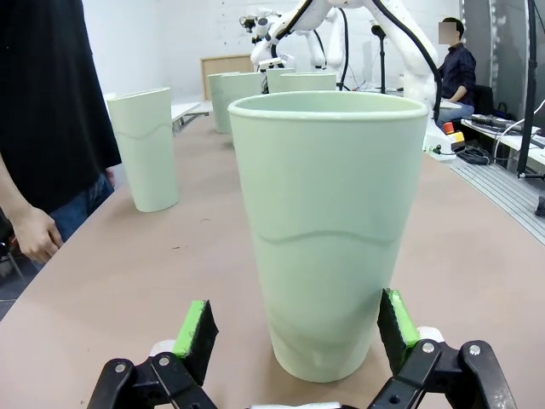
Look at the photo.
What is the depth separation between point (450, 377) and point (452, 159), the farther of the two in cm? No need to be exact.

About 85 centimetres

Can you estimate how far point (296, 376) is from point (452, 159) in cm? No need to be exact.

About 100 centimetres

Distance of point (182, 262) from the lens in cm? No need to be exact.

About 30 centimetres

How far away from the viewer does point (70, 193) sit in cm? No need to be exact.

About 57 centimetres

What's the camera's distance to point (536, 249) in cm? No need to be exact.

About 27 centimetres

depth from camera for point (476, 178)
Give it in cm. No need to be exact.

About 82 centimetres

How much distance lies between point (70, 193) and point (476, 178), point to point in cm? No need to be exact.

About 111 centimetres

